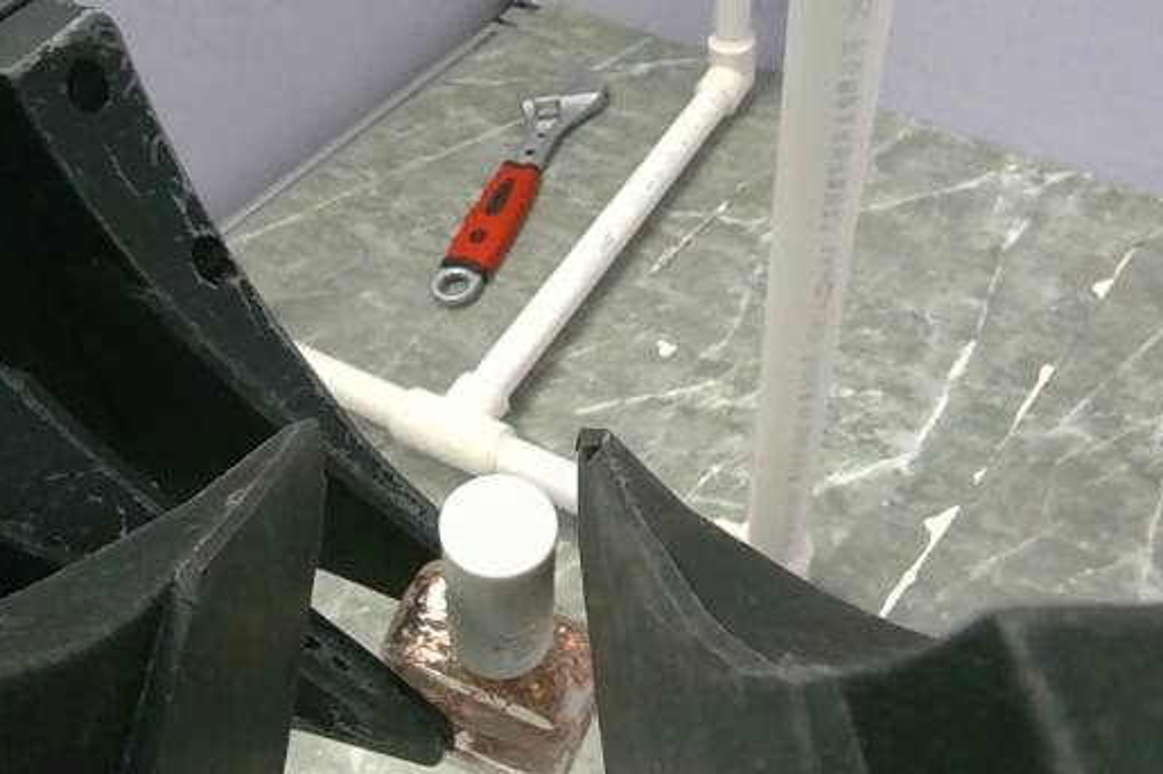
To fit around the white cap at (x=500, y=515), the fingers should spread 1.4 centimeters.
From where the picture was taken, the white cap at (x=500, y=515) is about 12.8 centimeters away.
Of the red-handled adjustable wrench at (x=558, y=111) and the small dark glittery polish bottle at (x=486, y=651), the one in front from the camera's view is the small dark glittery polish bottle.
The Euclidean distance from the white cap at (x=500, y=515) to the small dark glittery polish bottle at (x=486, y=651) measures 2.5 centimeters.
